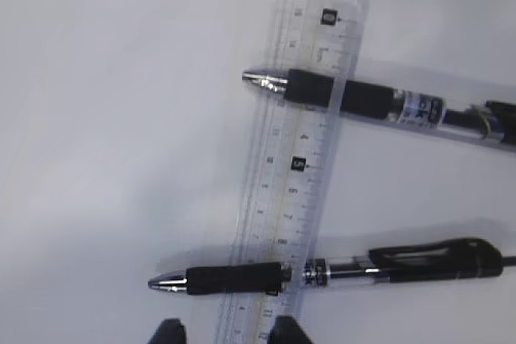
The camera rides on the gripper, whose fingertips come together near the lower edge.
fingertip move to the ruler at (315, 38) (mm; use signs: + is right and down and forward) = [36, -59, 97]
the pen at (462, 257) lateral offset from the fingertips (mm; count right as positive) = 94
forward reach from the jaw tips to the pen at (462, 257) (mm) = 72
